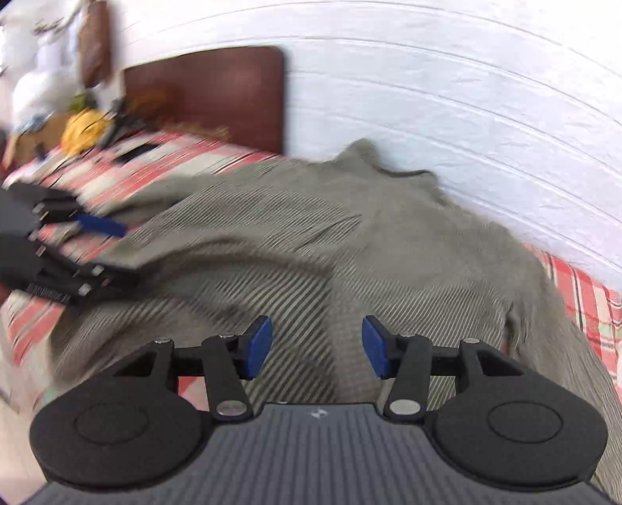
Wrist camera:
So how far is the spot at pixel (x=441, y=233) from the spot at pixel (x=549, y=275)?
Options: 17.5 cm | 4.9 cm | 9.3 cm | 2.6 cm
17.5 cm
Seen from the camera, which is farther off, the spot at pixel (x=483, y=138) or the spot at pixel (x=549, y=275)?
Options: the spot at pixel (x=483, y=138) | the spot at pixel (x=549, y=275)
the spot at pixel (x=483, y=138)
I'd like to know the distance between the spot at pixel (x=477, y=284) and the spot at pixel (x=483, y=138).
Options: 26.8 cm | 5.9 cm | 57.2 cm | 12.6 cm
26.8 cm
